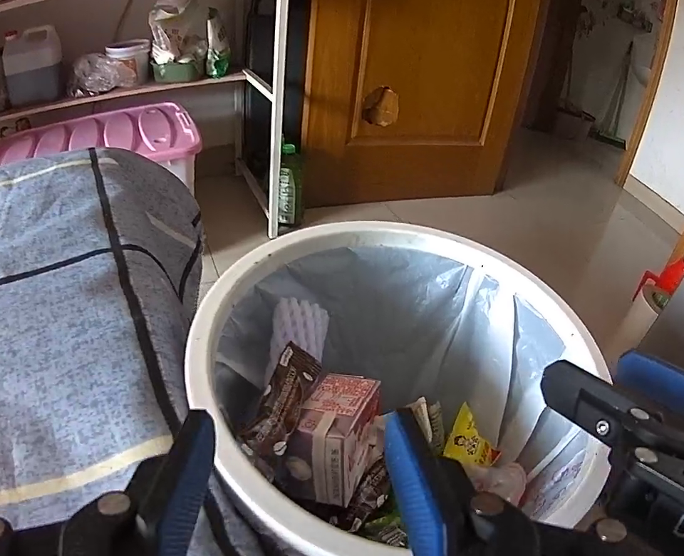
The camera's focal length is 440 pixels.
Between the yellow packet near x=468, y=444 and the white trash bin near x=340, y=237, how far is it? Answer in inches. 6.6
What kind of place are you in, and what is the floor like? I'm in what looks like a room in a home, with a shiny, pale tiled floor.
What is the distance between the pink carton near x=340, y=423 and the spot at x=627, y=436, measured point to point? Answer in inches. 5.9
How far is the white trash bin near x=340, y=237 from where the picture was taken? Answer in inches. 12.1
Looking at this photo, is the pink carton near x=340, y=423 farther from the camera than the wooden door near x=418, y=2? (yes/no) no
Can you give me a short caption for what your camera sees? A robot gripper reaches over a lined bin holding a small box and empty wrappers.
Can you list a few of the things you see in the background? Shelves, a pink-lidded storage box, a green bottle, a door
